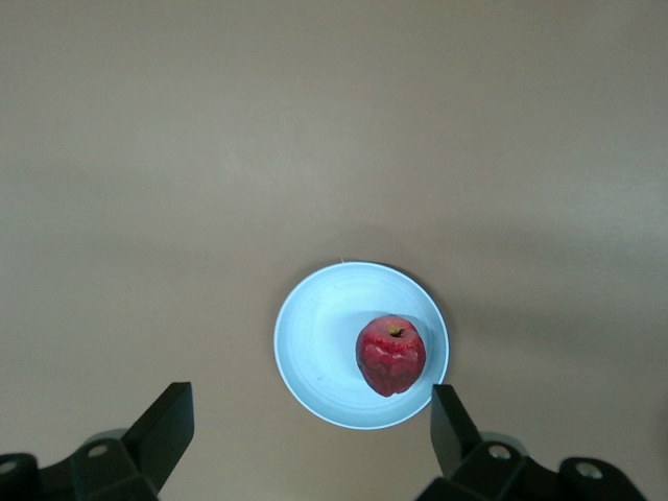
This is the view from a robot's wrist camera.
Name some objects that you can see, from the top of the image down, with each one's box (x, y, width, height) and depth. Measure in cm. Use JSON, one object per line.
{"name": "light blue plate", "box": [275, 262, 174, 168], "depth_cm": 48.3}
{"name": "red apple", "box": [356, 315, 70, 82], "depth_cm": 41.3}

